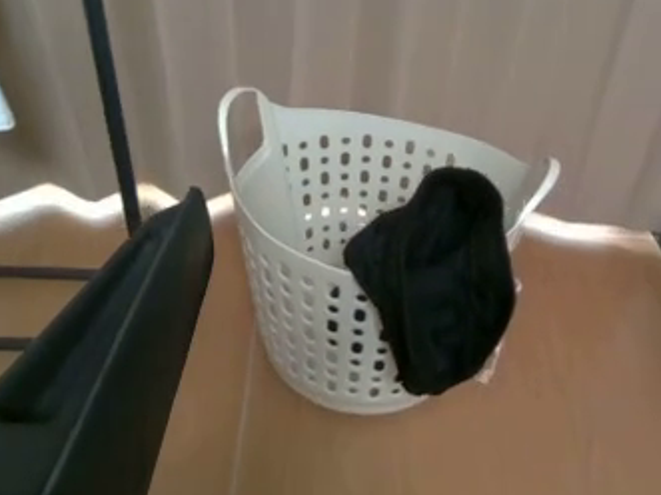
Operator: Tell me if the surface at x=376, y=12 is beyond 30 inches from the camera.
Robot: Yep.
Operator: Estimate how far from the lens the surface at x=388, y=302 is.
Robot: 28 inches.
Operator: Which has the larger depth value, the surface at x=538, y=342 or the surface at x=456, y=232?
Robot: The surface at x=538, y=342.
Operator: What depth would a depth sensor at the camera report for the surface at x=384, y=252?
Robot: 28 inches.
